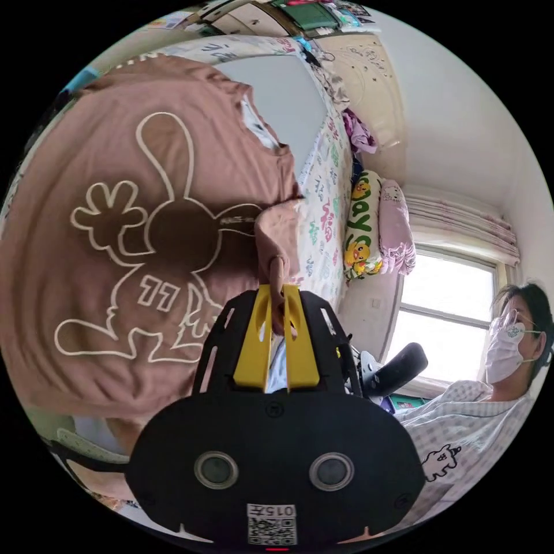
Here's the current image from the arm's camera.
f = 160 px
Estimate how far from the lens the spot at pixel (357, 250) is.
The camera is 1099 mm from the spot at pixel (357, 250).
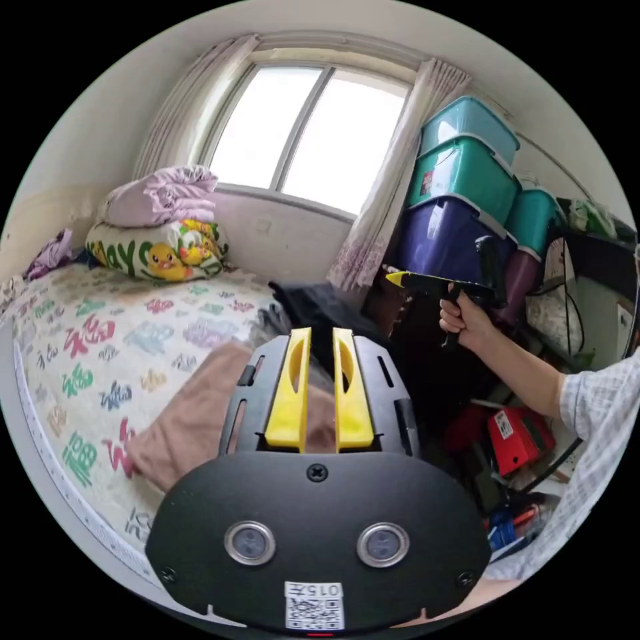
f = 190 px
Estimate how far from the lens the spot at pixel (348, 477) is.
The camera is 44 mm from the spot at pixel (348, 477).
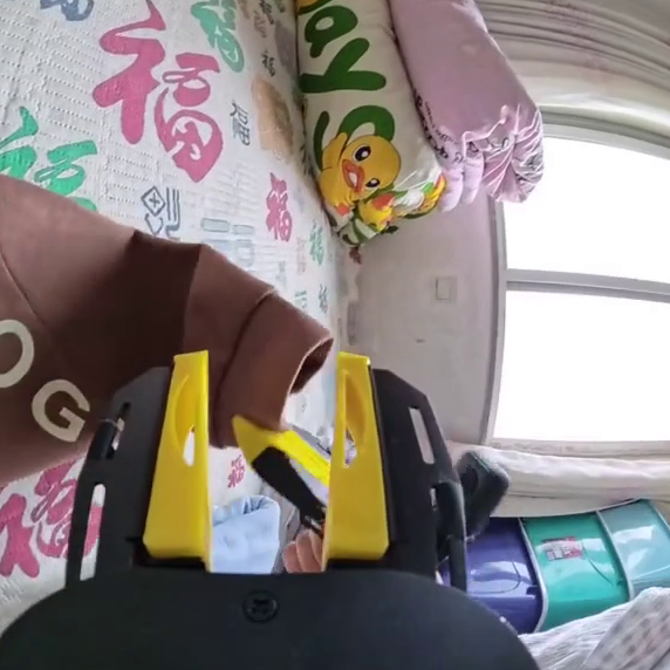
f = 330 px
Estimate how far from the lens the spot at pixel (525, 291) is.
The camera is 1329 mm from the spot at pixel (525, 291).
